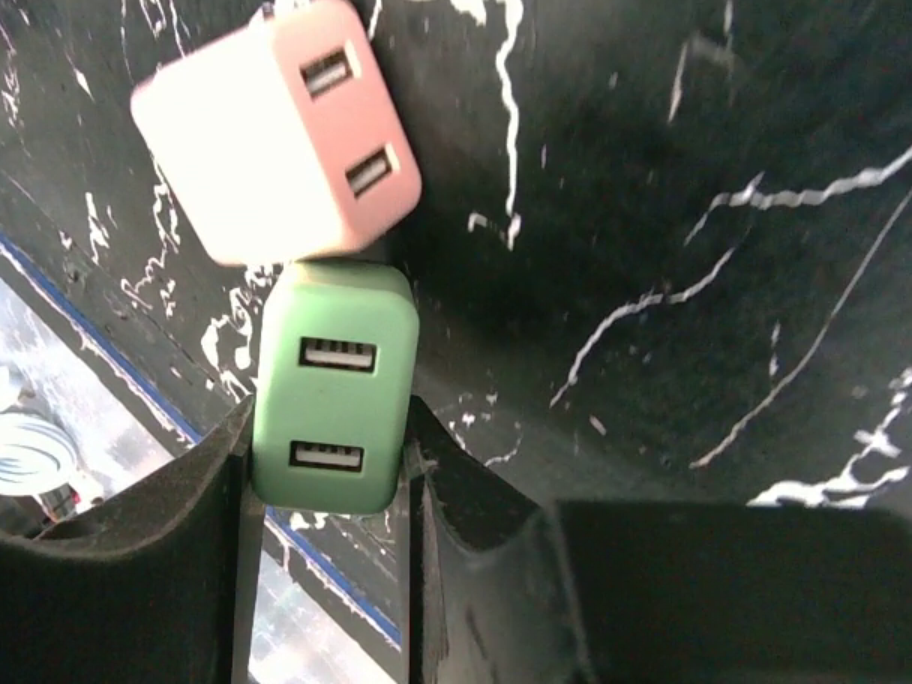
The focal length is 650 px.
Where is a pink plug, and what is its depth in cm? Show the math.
Location: (266, 114)
Opposite edges: (232, 34), (326, 254)
Size in the image = √((326 − 232)² + (254 − 34)²) = 239 px
Actual size ≈ 3.9 cm
Distance from the camera = focal length × actual size ÷ size in the image = 650 × 3.9 ÷ 239 = 10.6 cm
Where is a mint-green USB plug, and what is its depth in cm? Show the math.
Location: (341, 320)
Opposite edges: (260, 379), (408, 393)
Size in the image = √((408 − 260)² + (393 − 379)²) = 149 px
Actual size ≈ 2.6 cm
Distance from the camera = focal length × actual size ÷ size in the image = 650 × 2.6 ÷ 149 = 11.3 cm
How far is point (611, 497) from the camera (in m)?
0.145
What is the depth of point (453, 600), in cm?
7.2
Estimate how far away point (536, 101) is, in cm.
10.1
